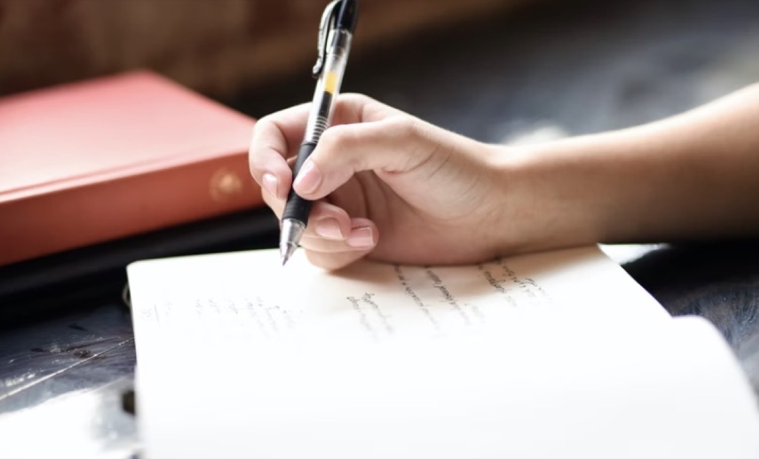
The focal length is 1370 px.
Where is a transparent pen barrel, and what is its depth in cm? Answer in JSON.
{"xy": [327, 86], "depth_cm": 67.3}
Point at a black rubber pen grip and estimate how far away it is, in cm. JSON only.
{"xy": [293, 198], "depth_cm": 63.4}
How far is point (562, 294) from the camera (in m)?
0.617
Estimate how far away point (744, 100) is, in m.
0.708
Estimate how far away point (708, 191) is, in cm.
69.6
